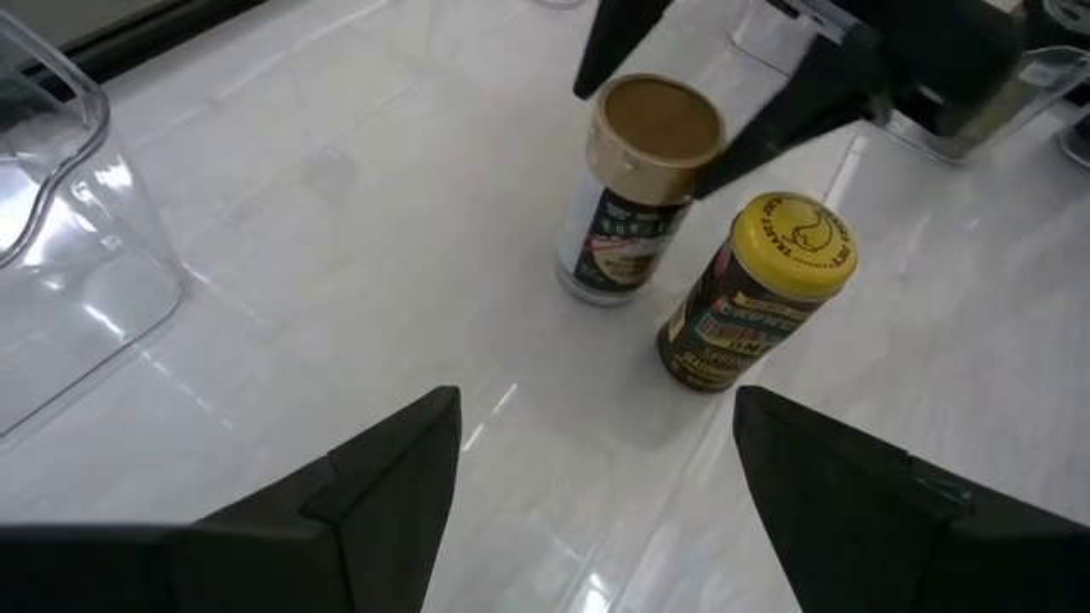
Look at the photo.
Compared with the yellow lid at (792, 240), does the tan lid at (656, 137) have more room between it and the photo's top edge? -> no
Where, left or right, would the yellow lid at (792, 240) be in a left-right mirrored copy of the picture? -> left
